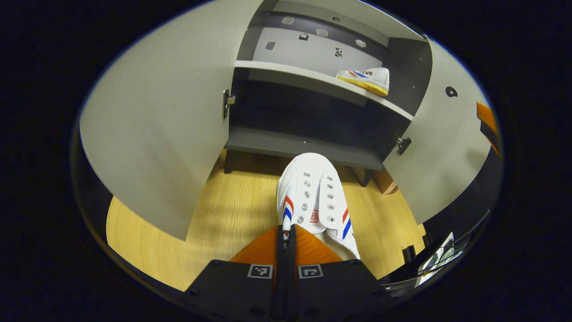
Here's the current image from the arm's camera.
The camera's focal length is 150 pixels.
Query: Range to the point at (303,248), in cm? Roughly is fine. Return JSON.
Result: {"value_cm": 9}
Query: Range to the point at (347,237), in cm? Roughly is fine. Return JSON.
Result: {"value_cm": 12}
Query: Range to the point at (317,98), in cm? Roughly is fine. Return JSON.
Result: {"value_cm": 49}
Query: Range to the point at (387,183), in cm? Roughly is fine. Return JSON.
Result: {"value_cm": 46}
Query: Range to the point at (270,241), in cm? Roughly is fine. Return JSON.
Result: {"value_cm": 10}
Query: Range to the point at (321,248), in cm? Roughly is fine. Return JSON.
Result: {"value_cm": 9}
